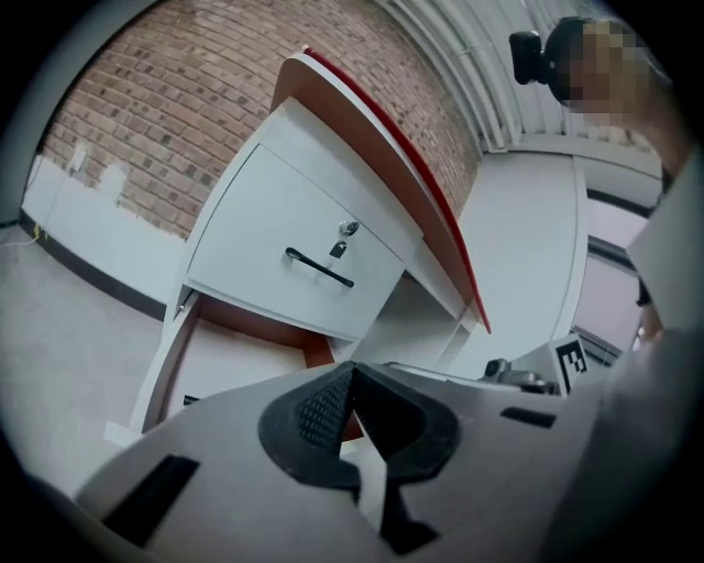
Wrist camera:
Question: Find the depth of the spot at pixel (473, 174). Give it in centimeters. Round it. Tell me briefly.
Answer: Maybe 136 centimeters.

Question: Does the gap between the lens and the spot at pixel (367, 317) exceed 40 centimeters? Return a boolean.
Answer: false

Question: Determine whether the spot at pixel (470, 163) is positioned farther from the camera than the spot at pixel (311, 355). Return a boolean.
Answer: true

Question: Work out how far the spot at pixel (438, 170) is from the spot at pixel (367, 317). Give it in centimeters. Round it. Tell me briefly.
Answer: 136 centimeters

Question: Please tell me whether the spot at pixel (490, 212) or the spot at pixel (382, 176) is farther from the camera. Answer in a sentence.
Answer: The spot at pixel (490, 212) sits farther back.

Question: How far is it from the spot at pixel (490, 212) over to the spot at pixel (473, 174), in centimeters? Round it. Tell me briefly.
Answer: Around 54 centimeters.

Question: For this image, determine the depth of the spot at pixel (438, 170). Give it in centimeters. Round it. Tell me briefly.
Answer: 107 centimeters, roughly.

